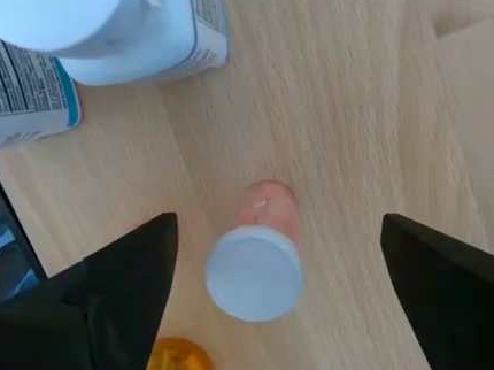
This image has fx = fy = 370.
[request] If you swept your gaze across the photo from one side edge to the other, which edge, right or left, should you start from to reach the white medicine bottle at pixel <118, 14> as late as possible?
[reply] Right.
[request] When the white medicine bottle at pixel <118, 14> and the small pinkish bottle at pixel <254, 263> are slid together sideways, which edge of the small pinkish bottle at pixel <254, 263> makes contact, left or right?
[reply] Left.
